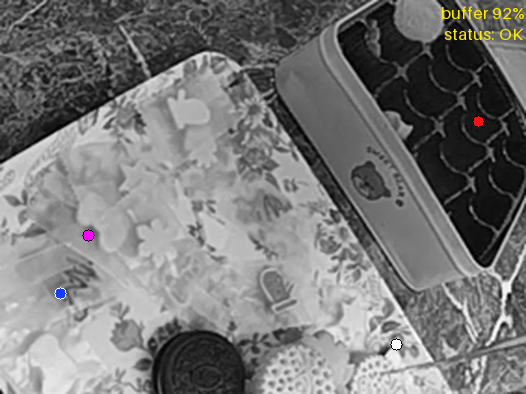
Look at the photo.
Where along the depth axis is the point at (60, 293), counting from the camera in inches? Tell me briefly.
Its depth is about 10 in.

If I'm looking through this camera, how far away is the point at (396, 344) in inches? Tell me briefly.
I'd estimate 15 in.

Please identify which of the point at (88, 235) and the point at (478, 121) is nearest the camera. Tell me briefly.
It's the point at (88, 235).

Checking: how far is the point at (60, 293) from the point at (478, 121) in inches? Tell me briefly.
That's roughly 13 in.

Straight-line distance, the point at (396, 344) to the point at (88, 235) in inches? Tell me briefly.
About 8 in.

